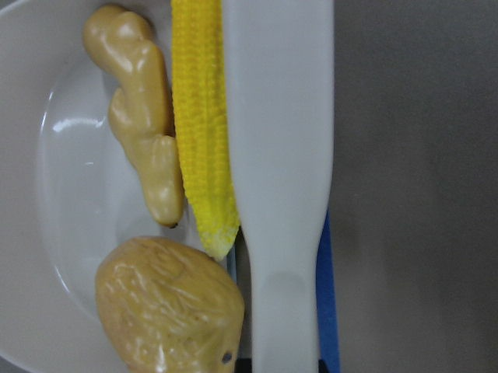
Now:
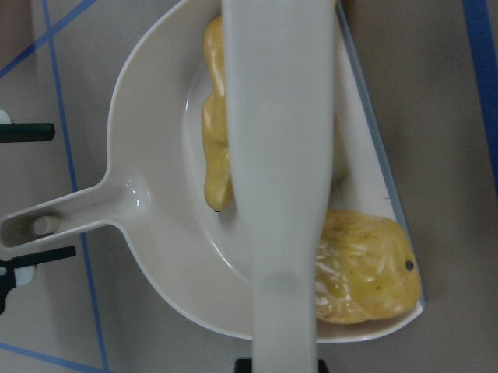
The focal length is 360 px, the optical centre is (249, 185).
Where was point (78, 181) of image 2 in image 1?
out of view
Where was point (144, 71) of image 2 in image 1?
out of view
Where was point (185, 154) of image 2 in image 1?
[34, 167]
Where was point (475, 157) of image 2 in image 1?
hidden
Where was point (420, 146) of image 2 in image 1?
hidden
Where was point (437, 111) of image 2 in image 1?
hidden
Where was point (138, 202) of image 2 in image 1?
out of view
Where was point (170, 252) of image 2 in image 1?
out of view
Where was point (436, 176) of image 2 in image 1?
hidden
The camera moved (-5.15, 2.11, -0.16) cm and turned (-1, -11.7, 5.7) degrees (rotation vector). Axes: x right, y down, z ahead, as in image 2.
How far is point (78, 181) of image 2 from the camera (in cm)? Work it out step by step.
Match in image 1: out of view, so can't triangulate
Estimated depth ≈ 39.2 cm
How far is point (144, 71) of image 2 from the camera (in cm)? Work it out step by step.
Match in image 1: out of view, so can't triangulate
Estimated depth ≈ 26.1 cm
